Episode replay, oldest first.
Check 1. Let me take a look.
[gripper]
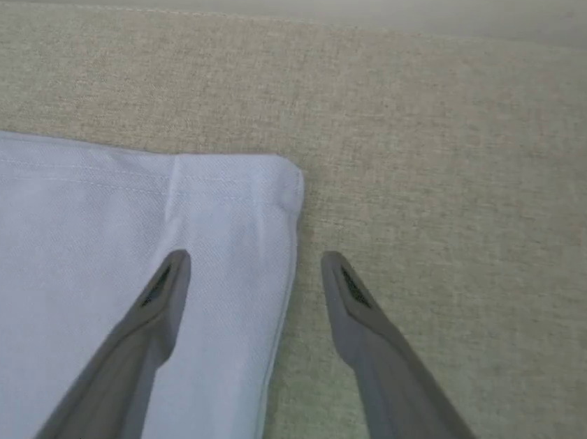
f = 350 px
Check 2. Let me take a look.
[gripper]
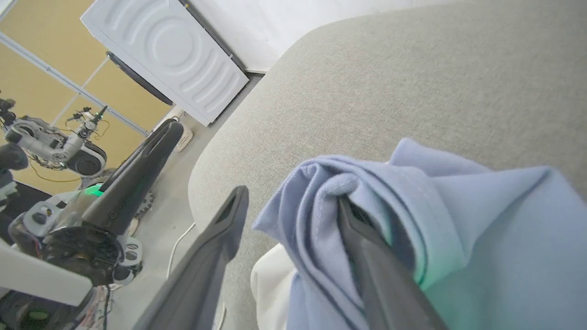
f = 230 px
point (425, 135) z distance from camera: 185 mm
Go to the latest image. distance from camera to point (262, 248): 223 mm
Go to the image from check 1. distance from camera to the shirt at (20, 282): 154 mm
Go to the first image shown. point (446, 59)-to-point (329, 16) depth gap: 76 mm
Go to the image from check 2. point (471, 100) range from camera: 184 mm
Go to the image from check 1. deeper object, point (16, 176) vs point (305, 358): point (16, 176)
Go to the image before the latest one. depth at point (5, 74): 200 mm
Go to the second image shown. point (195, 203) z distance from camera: 326 mm
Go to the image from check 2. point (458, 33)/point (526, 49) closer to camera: point (526, 49)
